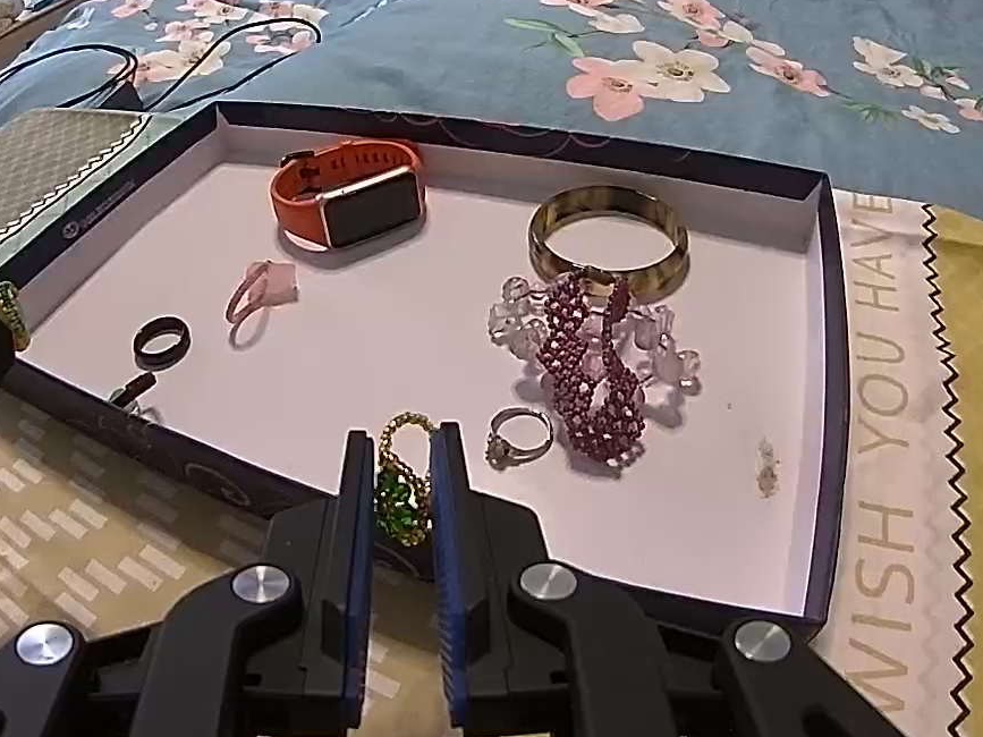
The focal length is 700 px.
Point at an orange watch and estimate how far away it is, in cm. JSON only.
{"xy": [345, 194], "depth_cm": 27.1}
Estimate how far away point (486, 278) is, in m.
0.258
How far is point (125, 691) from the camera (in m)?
0.065
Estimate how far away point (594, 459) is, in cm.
18.9
